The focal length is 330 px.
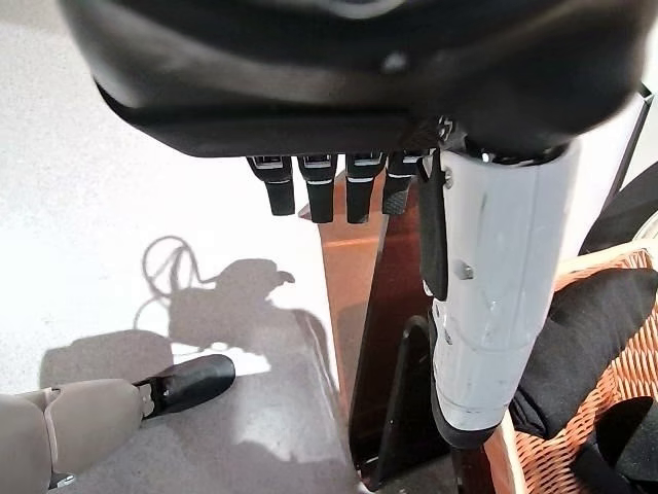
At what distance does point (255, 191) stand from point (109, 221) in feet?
0.77

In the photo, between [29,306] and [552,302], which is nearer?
[552,302]

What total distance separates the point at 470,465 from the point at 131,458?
1.412 ft

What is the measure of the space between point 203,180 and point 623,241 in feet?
2.12

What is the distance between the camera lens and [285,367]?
533 millimetres

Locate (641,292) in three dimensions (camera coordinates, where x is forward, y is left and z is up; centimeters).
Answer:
(28.3, -26.1, -4.3)

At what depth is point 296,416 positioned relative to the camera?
515 mm

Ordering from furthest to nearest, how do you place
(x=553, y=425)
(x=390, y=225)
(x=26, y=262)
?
1. (x=26, y=262)
2. (x=390, y=225)
3. (x=553, y=425)

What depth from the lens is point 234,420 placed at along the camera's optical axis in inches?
19.21

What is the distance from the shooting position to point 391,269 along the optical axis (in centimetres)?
36.5

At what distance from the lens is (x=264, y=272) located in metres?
0.57

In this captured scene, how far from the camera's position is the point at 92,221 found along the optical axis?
0.51 meters

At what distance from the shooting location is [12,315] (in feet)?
1.46

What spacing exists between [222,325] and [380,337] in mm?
263

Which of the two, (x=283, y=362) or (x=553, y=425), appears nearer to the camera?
(x=553, y=425)

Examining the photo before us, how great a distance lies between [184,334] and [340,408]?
27.2cm

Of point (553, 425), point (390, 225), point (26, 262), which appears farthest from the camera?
point (26, 262)

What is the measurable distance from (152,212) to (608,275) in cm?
60.4

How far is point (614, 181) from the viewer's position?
3.307 feet

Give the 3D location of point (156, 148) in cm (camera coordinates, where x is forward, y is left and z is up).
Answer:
(58.0, 31.7, 16.5)

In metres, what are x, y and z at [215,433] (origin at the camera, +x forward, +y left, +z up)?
(0.475, 0.176, -0.273)

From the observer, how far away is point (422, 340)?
0.995 ft
